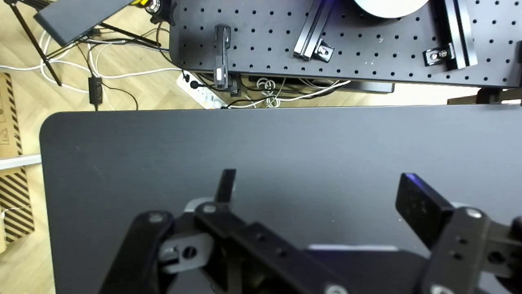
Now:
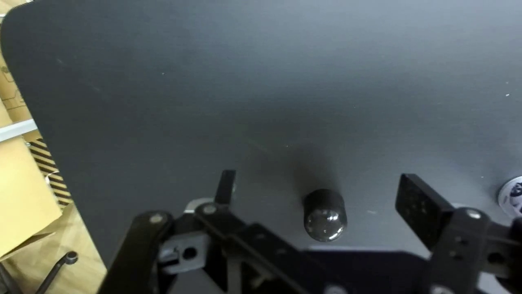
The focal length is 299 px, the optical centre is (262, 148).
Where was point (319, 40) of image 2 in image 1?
[237, 170]
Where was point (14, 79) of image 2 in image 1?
[42, 151]
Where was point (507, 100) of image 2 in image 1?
[334, 222]
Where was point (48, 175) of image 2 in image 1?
[4, 211]
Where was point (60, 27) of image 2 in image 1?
[85, 129]
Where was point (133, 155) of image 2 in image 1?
[107, 215]
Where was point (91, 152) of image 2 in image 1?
[78, 208]
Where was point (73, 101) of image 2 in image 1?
[77, 173]
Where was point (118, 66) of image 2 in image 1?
[115, 158]
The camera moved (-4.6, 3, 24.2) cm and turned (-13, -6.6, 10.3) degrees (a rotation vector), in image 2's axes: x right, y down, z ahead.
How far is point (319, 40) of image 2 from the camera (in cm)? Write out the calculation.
In image 1: (237, 170)
Lens distortion: small
Corrected for the turn = (237, 170) rotated by (13, 6.6, -10.3) degrees = (270, 103)
Parallax in y = 103 − 40 = 63 px
Pixels from centre = 103 − 148 = -45 px
Depth = (focal length × move down − pixels from centre × move ahead) / parallax = (299 × 3 − (-45) × 24.2) / 63 = (897 − (-1089)) / 63 = 1986 / 63 = 31.5 cm
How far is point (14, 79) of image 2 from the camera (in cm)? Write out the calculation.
In image 1: (42, 151)
Lens distortion: small
Corrected for the turn = (42, 151) rotated by (13, 6.6, -10.3) degrees = (87, 119)
Parallax in x = 87 − 14 = 73 px
Pixels from centre = 87 − 262 = -175 px
Depth = (focal length × move right − pixels from centre × move ahead) / parallax = (299 × (-4.6) − (-175) × 24.2) / 73 = (-1375.4 − (-4235)) / 73 = 2859.6 / 73 = 39.2 cm
